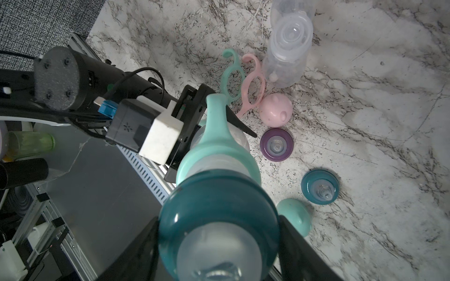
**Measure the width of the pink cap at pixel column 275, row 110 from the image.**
I'd estimate 6.4 centimeters.

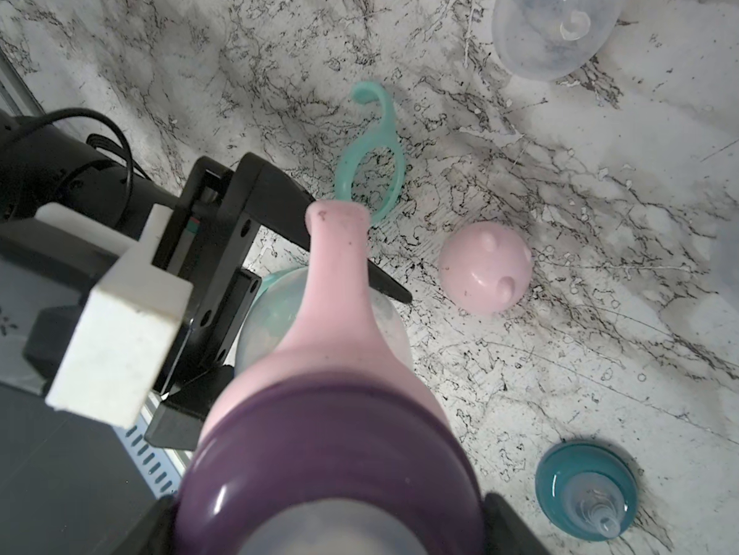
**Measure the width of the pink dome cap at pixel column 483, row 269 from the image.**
I'd estimate 6.4 centimeters.

